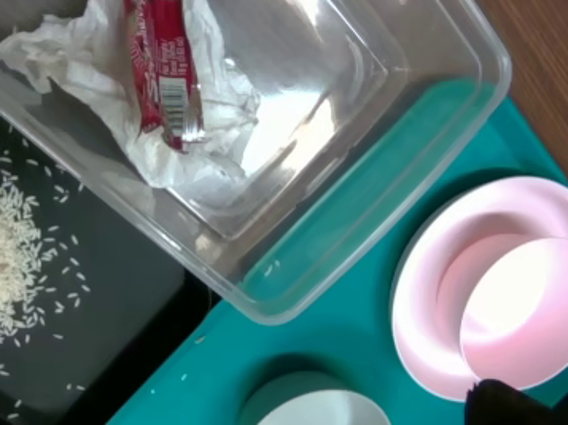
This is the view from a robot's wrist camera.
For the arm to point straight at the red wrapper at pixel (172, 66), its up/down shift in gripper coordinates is 2.2 cm up.
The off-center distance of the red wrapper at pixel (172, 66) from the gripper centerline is 2.6 cm to the left.
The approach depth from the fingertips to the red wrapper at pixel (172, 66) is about 21.5 cm.
